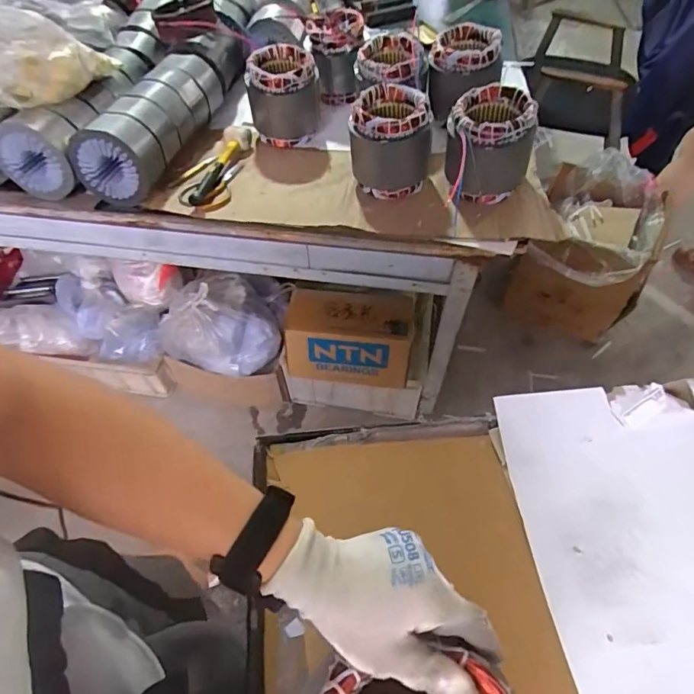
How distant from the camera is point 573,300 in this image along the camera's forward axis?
1.575 metres

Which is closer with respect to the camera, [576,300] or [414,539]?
[414,539]

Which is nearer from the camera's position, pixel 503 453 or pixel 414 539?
pixel 414 539

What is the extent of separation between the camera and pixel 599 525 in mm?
501

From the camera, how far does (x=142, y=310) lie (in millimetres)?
1522

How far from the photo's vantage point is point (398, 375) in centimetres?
125.9

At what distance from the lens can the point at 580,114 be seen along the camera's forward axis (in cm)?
175.7

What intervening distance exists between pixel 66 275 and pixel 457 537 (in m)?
1.637

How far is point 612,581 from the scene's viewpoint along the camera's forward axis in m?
0.467

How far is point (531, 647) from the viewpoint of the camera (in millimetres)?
462

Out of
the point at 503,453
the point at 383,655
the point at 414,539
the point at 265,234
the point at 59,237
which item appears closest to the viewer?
the point at 383,655

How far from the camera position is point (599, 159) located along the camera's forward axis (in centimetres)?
157.7

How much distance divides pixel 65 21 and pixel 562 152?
2.136 metres

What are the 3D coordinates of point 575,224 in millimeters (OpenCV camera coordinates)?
(784, -420, 1644)

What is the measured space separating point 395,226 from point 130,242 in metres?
0.598

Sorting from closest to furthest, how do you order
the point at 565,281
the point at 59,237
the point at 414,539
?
1. the point at 414,539
2. the point at 59,237
3. the point at 565,281

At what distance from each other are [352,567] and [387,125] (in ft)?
2.542

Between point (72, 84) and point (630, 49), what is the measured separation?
218.4cm

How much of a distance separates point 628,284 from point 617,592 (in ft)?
4.146

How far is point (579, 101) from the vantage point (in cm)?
172.5

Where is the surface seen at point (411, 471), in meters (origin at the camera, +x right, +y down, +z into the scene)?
(0.073, 0.141, 0.542)

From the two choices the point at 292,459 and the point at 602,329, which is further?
the point at 602,329

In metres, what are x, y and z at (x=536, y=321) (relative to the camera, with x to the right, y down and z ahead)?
(0.663, -0.089, 1.676)
